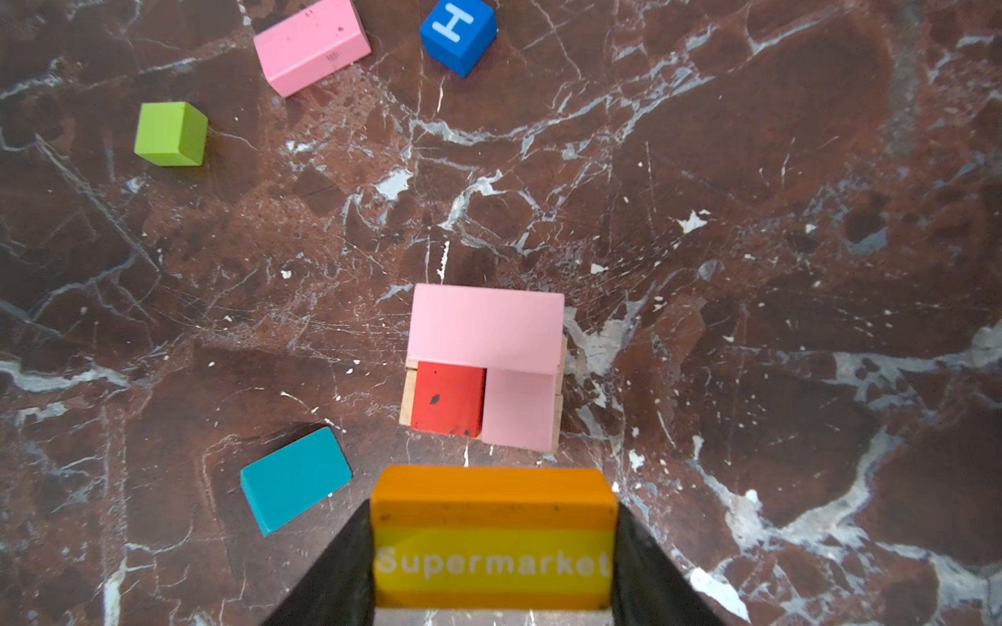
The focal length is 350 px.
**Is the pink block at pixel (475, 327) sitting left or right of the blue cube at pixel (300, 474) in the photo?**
right

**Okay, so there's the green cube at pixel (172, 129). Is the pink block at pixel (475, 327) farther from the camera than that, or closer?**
closer

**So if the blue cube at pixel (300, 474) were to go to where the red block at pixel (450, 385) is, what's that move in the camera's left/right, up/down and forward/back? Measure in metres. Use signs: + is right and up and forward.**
(+0.076, +0.045, -0.021)

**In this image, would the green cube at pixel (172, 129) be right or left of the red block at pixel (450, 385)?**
left

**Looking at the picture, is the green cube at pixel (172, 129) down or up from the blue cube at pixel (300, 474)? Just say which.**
up

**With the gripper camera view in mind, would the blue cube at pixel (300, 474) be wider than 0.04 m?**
No

